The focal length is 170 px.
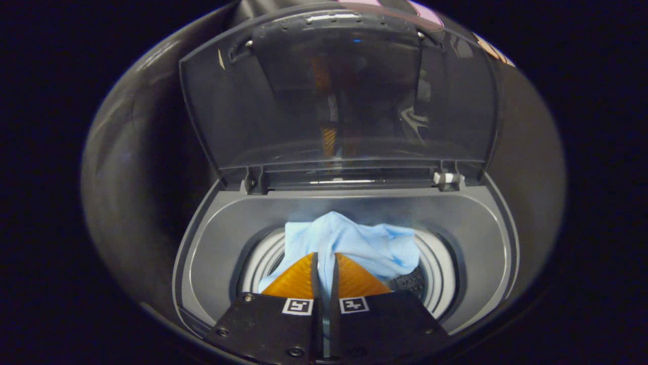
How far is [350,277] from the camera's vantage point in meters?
0.098

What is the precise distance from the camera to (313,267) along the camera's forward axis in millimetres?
110

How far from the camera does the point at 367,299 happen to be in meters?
0.065

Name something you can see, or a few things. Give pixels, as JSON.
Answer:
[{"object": "drum", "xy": [435, 284]}, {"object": "light blue cloth", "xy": [354, 241]}, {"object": "smoked transparent lid", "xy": [334, 101]}, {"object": "washing machine", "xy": [223, 238]}]

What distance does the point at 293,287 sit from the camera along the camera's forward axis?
0.083 metres

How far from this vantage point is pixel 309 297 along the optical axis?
0.236ft

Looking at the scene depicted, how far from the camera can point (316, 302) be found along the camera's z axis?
6.6 cm

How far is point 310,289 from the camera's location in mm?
82
